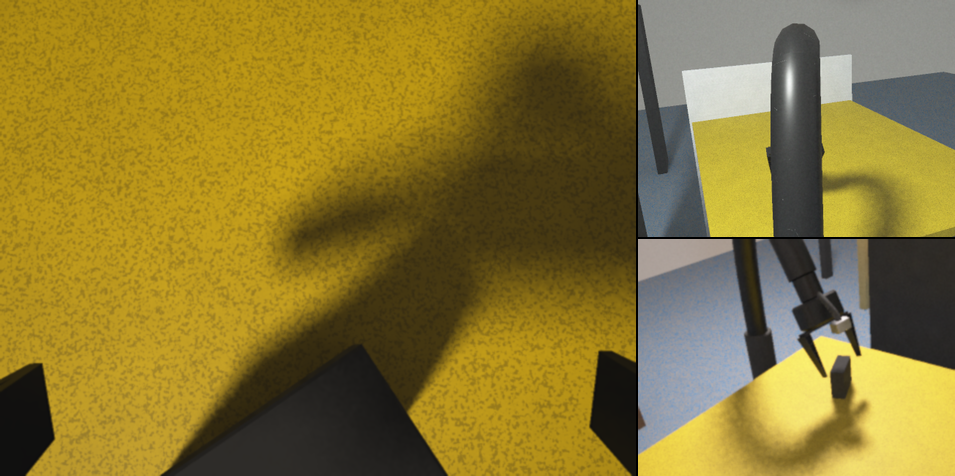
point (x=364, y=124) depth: 18.7cm
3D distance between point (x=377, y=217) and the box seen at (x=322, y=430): 10.1cm
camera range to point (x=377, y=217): 17.7cm
